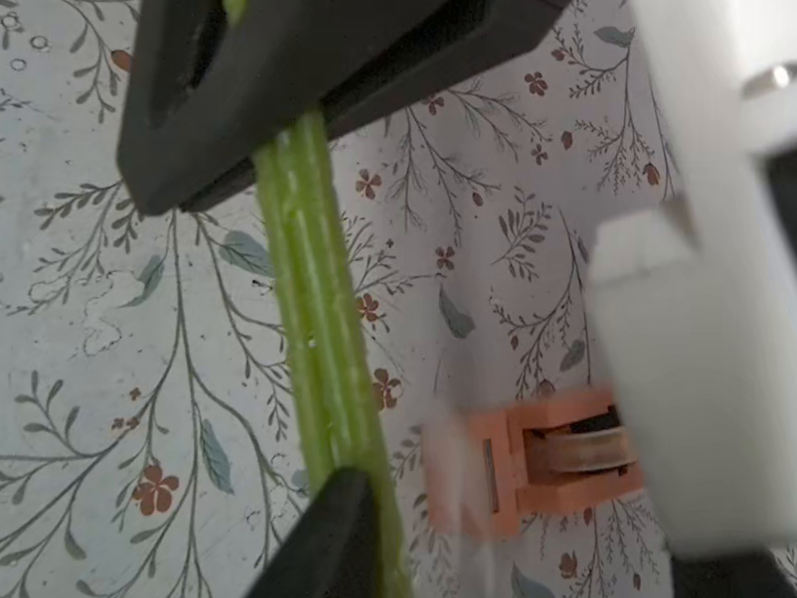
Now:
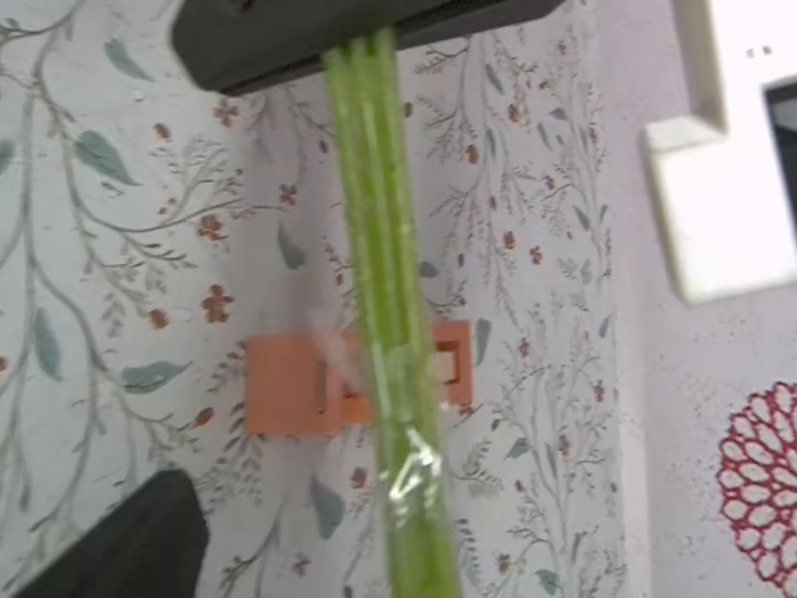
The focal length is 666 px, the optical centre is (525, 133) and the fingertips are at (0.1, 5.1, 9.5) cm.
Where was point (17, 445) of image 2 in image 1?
[197, 565]
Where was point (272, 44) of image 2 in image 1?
[191, 157]
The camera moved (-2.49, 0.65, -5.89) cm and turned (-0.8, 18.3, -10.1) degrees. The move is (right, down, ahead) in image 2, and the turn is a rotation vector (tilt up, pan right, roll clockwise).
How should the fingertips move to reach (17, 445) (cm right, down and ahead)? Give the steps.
In image 1: (197, 565)
Lens distortion: small
Without the rotation = (197, 565) rotated by (0.8, -18.3, 10.1) degrees = (-225, 568)
Parallax in x = -225 - 17 = -242 px
Pixels from centre = -225 - 525 = -750 px
Depth = (focal length × move right - pixels from centre × move ahead) / parallax = (666 × (-2.49) - (-750) × (-5.89)) / (-242) = (-1658.34 - 4417.5) / (-242) = -6075.84 / (-242) = 25.1 cm
Right of the camera ≈ -19.2 cm
Down from the camera ≈ 11.0 cm
Offset = (right, down, depth) - fingertips = (-19.2, 11.0, 25.1) - (0.1, 5.1, 9.5) = (-19.3, 5.9, 15.6) cm
Between the fingers? no
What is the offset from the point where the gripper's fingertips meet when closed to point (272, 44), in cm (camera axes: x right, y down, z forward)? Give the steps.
In image 1: (191, 157)
Lens distortion: small
Without the rotation = (191, 157) rotated by (0.8, -18.3, 10.1) degrees = (-136, 56)
Parallax in x = -136 - 272 = -408 px
Pixels from centre = -136 - 525 = -661 px
Depth = (focal length × move right - pixels from centre × move ahead) / parallax = (666 × (-2.49) - (-661) × (-5.89)) / (-408) = (-1658.34 - 3893.29) / (-408) = -5551.63 / (-408) = 13.6 cm
Right of the camera = (x - centre x) × depth / focal length = (272 - 525) × 13.6 / 666 = -5.2 cm
Down from the camera = (y - centre y) × depth / focal length = (44 - 133) × 13.6 / 666 = -1.8 cm
Offset = (right, down, depth) - fingertips = (-5.2, -1.8, 13.6) - (0.1, 5.1, 9.5) = (-5.3, -6.9, 4.1) cm
Between the fingers? no
